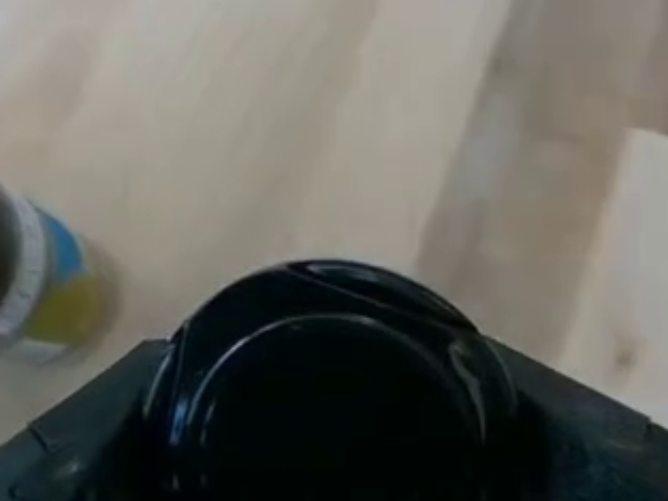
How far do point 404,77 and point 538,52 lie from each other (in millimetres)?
81

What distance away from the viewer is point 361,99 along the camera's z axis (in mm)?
232

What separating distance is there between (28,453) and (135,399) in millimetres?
16

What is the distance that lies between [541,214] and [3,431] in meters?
0.21

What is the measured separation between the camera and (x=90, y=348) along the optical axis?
8.38 inches

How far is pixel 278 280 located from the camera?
0.09 meters

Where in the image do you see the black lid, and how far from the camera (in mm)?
(336, 369), 82 mm

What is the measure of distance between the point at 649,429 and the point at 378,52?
0.18 m

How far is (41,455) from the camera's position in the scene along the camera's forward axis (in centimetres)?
6.4

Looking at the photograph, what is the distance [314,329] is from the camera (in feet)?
0.27

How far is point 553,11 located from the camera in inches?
11.37

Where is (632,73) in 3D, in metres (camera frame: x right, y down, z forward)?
(0.116, -0.070, 0.286)

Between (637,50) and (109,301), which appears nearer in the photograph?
(109,301)

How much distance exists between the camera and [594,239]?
0.27 meters

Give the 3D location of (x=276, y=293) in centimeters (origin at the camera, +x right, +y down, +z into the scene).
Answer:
(-0.7, 0.5, 8.7)

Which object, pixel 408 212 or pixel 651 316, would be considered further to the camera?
pixel 651 316

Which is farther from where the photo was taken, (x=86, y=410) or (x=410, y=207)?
(x=410, y=207)

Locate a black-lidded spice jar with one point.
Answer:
(336, 444)

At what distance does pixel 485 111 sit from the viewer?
0.920 ft
